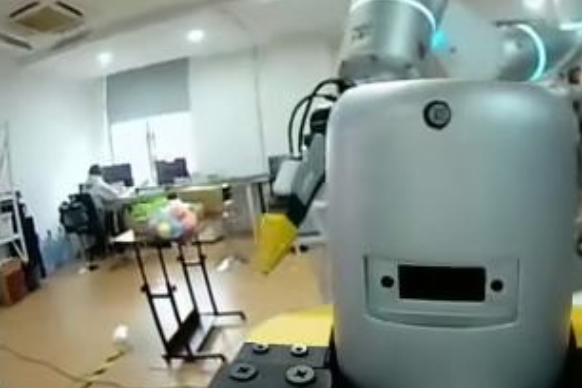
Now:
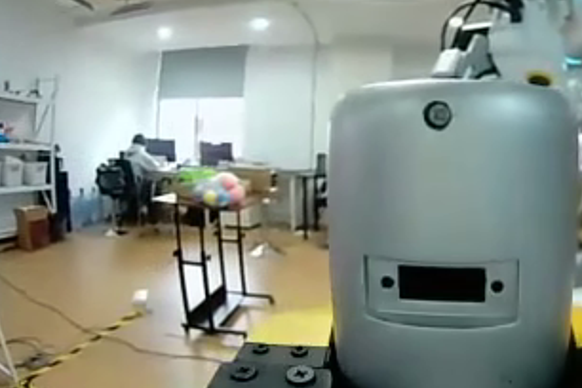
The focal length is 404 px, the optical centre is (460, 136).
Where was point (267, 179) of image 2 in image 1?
[219, 197]
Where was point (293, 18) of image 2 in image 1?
[227, 25]
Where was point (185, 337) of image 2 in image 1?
[168, 368]
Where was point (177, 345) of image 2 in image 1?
[162, 377]
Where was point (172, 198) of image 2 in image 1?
[130, 236]
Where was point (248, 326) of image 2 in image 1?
[224, 346]
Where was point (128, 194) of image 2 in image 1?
[93, 228]
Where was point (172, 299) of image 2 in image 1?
[149, 332]
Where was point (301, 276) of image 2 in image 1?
[271, 288]
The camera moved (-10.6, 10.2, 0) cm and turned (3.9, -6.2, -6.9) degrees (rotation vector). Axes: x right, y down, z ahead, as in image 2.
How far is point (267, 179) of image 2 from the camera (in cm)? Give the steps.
In image 1: (219, 197)
Lens distortion: too large to triangulate
Estimated depth ≈ 238.4 cm
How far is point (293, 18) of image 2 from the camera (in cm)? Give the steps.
In image 1: (227, 25)
Lens distortion: too large to triangulate
Estimated depth ≈ 413.0 cm
